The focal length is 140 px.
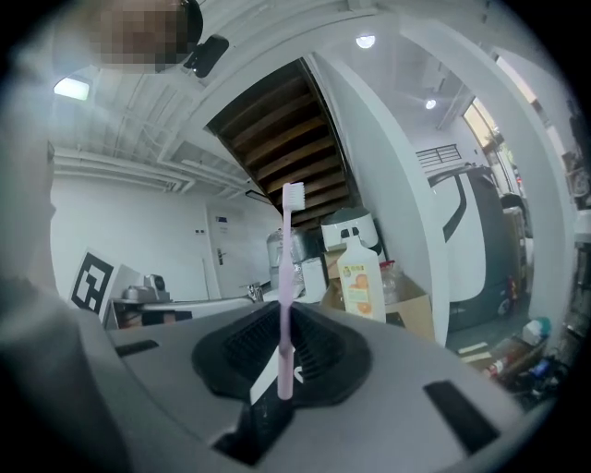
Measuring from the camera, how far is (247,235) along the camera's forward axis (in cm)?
335.9

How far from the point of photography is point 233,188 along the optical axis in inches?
106.50

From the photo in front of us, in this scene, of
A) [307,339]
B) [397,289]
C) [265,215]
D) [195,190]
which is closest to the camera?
[307,339]

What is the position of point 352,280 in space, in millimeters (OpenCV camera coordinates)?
(148, 113, 327)

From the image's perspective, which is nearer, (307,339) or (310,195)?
(307,339)

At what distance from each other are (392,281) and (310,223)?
187.9 centimetres

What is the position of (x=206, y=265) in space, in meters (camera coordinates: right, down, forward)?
(-1.523, 0.531, 2.193)

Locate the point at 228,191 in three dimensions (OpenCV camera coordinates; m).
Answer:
(-1.386, -0.936, 2.764)

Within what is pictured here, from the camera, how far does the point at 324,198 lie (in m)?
2.160

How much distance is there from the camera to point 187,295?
174.3cm

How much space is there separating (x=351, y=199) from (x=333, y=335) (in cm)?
234.2

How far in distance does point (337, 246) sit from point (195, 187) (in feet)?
9.016

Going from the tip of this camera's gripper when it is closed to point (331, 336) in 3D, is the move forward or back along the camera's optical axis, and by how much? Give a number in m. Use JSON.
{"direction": "back", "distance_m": 0.041}

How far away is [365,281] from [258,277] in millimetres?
3290

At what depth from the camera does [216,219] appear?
104.26 inches

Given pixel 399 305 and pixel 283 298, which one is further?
pixel 399 305

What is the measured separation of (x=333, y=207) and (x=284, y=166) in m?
1.065

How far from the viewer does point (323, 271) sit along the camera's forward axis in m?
1.064

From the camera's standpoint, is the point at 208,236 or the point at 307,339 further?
the point at 208,236

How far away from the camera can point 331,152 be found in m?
1.656

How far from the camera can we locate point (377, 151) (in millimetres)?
727

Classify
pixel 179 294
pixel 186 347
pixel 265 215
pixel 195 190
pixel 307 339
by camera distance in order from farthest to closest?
1. pixel 265 215
2. pixel 195 190
3. pixel 179 294
4. pixel 307 339
5. pixel 186 347

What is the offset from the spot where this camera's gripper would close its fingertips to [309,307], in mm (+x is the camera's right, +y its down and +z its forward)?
(19, 0, -10)

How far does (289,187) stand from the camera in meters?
0.116

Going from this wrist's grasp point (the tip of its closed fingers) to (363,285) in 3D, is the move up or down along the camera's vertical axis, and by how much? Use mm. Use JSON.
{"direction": "down", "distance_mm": 66}

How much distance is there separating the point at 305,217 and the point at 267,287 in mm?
1997

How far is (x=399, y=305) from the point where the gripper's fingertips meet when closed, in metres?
0.666
